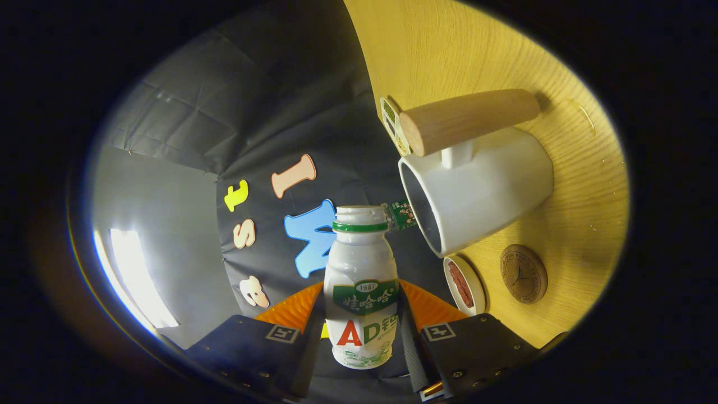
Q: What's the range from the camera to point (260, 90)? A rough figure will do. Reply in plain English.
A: Point (260, 90) appears at a camera distance of 660 millimetres.
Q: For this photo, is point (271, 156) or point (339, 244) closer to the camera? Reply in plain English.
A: Comparing point (271, 156) and point (339, 244), the smaller distance from the camera belongs to point (339, 244).
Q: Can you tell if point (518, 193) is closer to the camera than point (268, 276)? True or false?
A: true
